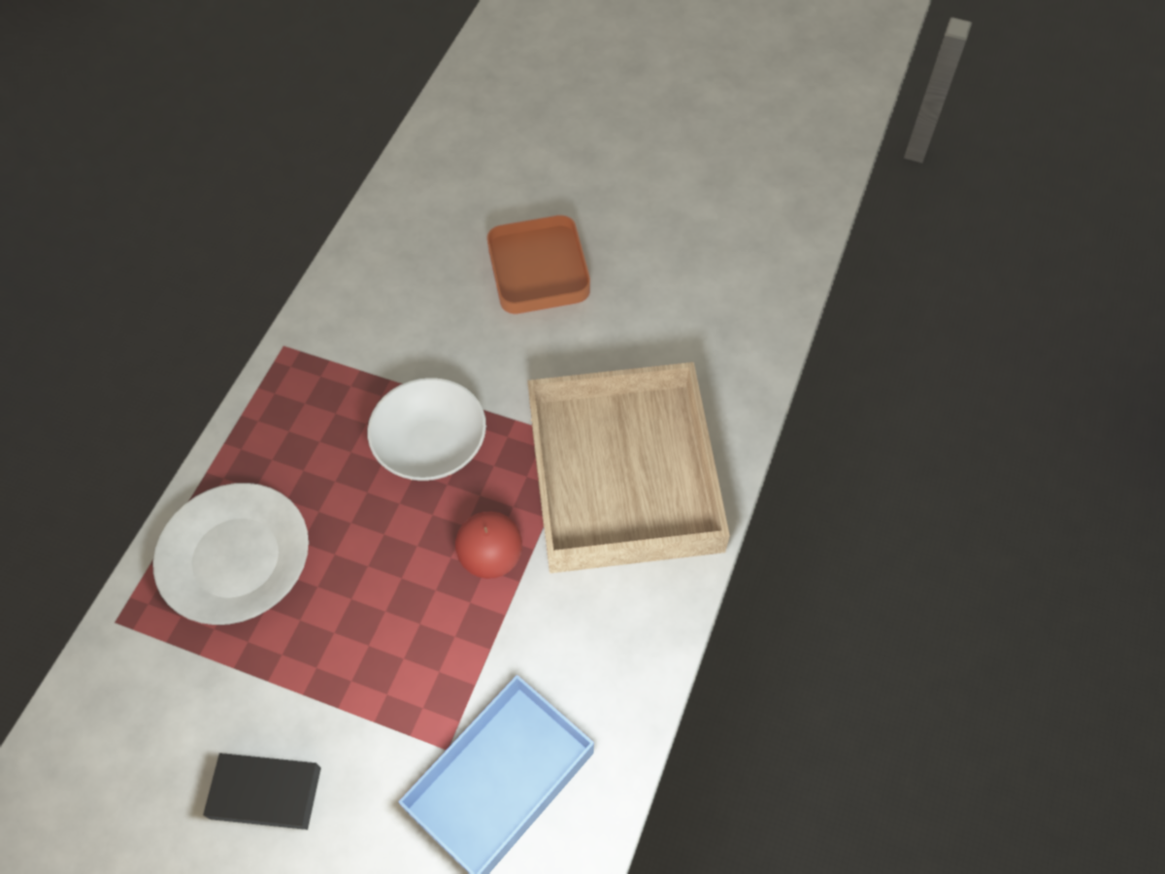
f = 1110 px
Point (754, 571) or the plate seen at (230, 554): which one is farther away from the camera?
point (754, 571)
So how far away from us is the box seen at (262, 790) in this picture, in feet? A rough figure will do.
4 feet
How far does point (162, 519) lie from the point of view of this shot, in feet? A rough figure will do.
4 feet
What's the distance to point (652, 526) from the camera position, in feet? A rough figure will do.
4 feet
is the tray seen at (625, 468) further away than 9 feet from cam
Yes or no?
no
